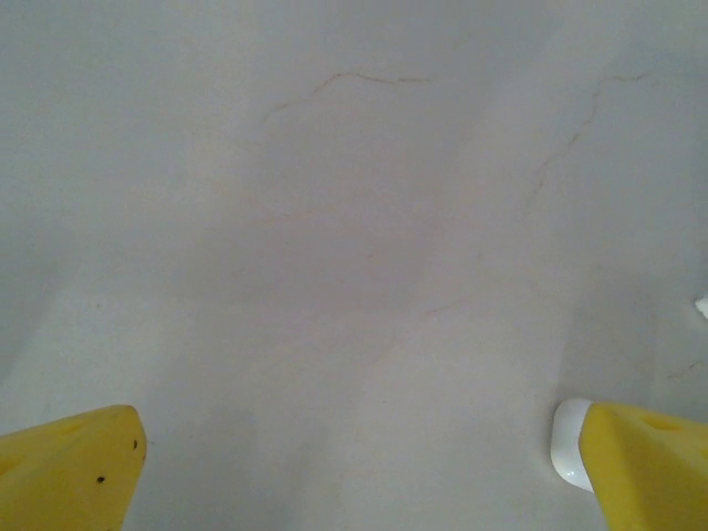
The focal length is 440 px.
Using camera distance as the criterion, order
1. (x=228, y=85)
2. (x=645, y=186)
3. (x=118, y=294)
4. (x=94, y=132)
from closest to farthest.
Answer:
(x=118, y=294) < (x=94, y=132) < (x=228, y=85) < (x=645, y=186)

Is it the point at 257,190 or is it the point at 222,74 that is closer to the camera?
the point at 257,190

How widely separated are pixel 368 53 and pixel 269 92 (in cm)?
8.3

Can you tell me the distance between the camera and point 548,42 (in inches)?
14.45

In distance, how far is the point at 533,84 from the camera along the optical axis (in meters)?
0.343

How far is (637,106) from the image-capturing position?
0.371 m

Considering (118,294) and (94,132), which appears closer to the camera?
(118,294)

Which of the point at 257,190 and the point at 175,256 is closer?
the point at 175,256

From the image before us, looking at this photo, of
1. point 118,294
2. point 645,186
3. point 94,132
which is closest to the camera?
point 118,294

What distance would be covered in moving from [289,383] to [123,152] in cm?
14.9

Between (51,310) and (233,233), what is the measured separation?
8.9 cm

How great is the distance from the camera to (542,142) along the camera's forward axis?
1.055 feet

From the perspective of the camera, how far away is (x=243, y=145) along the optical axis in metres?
0.250

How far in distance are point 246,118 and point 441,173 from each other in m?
0.127

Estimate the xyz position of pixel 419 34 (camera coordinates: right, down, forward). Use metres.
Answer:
(0.049, -0.173, 0.326)

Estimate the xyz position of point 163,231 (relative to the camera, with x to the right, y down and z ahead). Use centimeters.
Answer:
(-9.7, -1.7, 22.0)

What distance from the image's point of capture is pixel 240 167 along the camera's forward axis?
24.5cm

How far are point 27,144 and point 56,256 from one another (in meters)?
0.063

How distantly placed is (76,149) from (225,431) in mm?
161

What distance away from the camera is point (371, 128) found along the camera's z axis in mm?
280

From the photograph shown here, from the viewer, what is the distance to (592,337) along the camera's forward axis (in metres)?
0.271

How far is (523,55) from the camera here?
35.1 centimetres

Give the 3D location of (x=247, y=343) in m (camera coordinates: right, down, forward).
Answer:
(-0.052, 0.038, 0.212)
